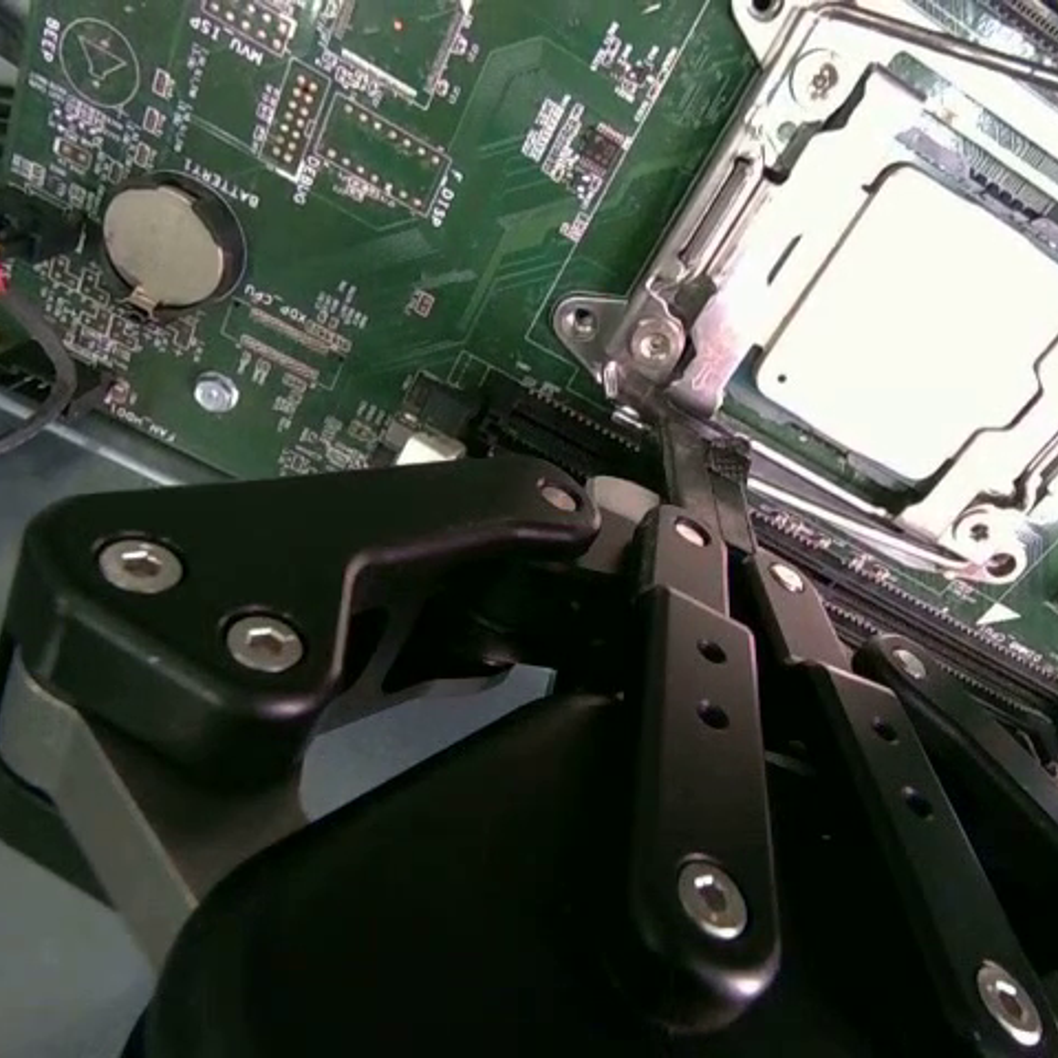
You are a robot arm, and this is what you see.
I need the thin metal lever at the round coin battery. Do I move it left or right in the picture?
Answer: left
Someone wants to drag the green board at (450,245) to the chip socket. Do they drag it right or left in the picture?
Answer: right
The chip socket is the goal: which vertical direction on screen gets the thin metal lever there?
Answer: up
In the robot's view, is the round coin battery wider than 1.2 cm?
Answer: yes
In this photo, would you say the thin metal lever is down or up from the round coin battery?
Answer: down
